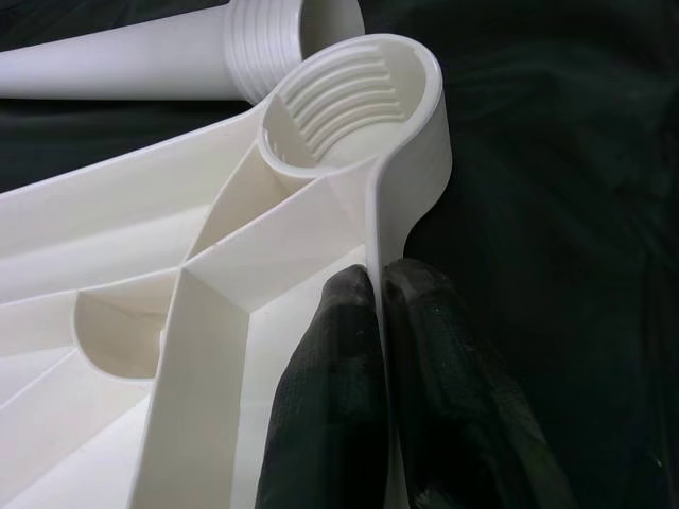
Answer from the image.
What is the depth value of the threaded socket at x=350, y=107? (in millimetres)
Approximately 146 millimetres.

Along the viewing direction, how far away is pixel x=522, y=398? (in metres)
Approximately 0.061 metres.

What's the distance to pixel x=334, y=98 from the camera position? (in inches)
Approximately 5.7 inches.

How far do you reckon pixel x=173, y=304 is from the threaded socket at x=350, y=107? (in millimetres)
Approximately 85 millimetres.

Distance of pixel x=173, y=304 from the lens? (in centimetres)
Approximately 12.8 centimetres.

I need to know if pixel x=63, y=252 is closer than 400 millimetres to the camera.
Yes.

